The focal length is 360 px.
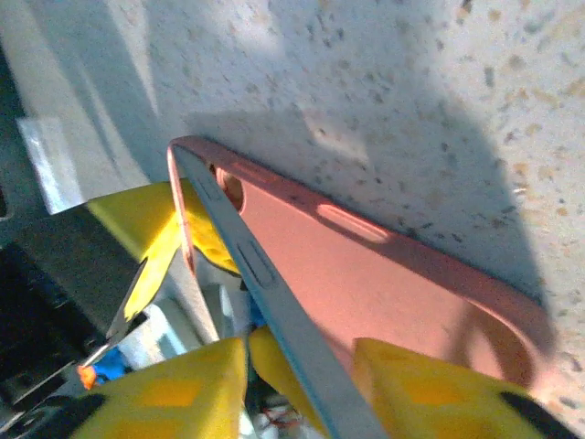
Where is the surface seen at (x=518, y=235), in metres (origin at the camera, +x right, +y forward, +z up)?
(0.046, 0.073, -0.003)

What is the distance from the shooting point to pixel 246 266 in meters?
0.086

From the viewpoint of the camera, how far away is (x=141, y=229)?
0.512ft

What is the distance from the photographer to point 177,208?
0.160 m

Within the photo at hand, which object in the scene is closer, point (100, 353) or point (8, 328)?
point (8, 328)

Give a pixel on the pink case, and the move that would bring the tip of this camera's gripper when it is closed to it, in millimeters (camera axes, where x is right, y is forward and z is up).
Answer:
(384, 293), offset (23, 5, 16)

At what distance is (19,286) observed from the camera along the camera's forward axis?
0.153 m

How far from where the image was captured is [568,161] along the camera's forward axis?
0.207 ft

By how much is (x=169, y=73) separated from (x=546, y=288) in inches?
6.23

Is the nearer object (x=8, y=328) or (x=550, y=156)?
(x=550, y=156)

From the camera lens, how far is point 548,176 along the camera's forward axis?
66mm

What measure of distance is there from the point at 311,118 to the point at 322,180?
1.9cm

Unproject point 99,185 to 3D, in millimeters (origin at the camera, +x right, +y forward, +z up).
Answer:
(-169, 308, 33)

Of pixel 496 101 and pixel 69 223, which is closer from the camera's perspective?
pixel 496 101

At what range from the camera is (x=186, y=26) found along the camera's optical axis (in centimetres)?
13.6

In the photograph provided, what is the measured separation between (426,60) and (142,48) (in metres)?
0.146

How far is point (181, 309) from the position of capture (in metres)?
0.248

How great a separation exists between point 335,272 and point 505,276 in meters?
0.047
